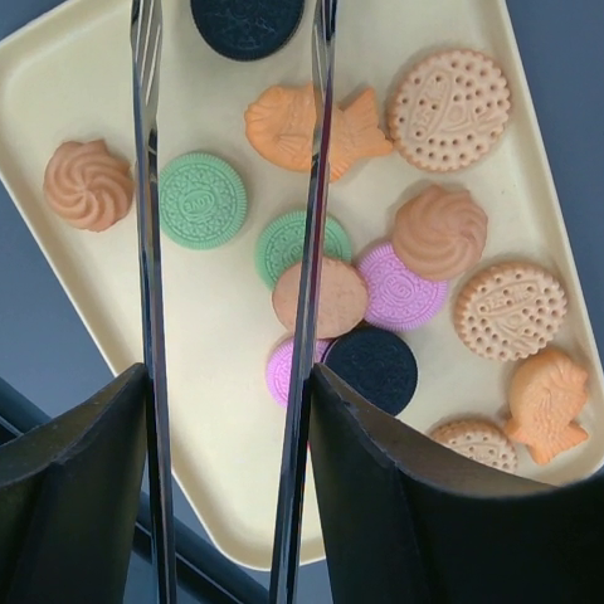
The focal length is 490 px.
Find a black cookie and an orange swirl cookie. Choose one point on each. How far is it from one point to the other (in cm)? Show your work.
Black cookie: pixel (244, 30), depth ≈ 19.5 cm
Orange swirl cookie: pixel (439, 227), depth ≈ 20.9 cm
Difference across the image ≈ 11.3 cm
Depth difference = 20.9 - 19.5 = 1.4 cm
Distance = sqrt(difference across the image^2 + depth difference^2) = sqrt(11.3^2 + 1.4^2) = 11.4 cm
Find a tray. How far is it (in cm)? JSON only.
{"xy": [54, 82], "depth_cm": 21.9}
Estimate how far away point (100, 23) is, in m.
0.209
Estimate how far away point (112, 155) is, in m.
0.227
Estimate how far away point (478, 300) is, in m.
0.224
